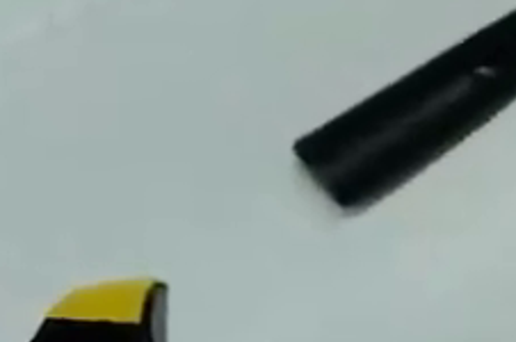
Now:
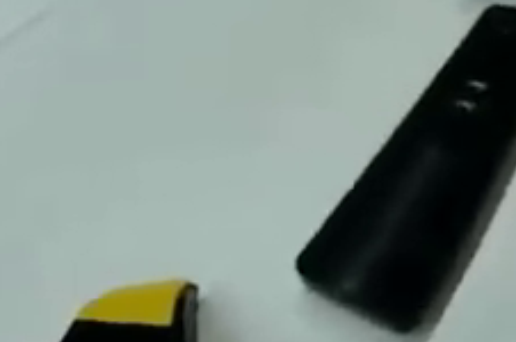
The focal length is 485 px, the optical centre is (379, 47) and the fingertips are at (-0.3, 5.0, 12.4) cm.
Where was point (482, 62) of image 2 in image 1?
[490, 53]
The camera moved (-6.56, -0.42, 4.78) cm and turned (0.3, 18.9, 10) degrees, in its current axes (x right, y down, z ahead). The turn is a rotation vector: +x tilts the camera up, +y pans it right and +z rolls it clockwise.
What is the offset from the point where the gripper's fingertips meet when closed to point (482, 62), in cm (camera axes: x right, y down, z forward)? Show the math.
Match in image 1: (490, 53)
Lens distortion: small
Without the rotation = (490, 53) rotated by (-0.3, -18.9, -10) degrees = (328, 50)
Disparity in x = 328 - 482 = -154 px
Pixels from centre = 328 - 379 = -51 px
Depth = (focal length * move right - pixels from centre * move ahead) / disparity = (485 * (-6.56) - (-51) * 4.78) / (-154) = (-3181.6 - (-243.78)) / (-154) = -2937.82 / (-154) = 19.1 cm
Right of the camera = (x - centre x) * depth / focal length = (482 - 379) * 19.1 / 485 = 4.1 cm
Down from the camera = (y - centre y) * depth / focal length = (62 - 47) * 19.1 / 485 = 0.6 cm
Offset = (right, down, depth) - fingertips = (4.1, 0.6, 19.1) - (-0.3, 5.0, 12.4) = (4.4, -4.4, 6.7) cm
Between the fingers? no
